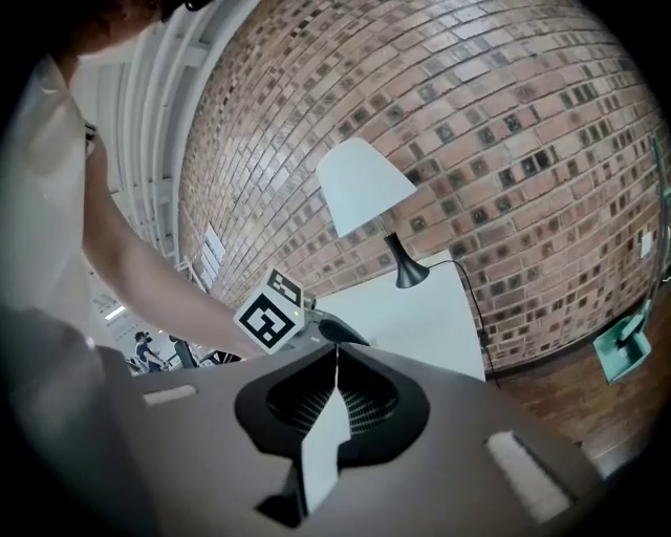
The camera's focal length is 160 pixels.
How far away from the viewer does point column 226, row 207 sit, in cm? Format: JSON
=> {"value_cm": 84.8}
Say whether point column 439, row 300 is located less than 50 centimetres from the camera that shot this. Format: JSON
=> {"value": true}
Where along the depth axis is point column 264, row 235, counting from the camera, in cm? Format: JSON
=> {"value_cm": 78.0}
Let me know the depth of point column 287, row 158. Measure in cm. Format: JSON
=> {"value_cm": 53.3}
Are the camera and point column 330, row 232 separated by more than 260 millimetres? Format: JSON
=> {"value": true}
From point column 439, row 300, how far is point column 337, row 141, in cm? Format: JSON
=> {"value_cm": 53.1}
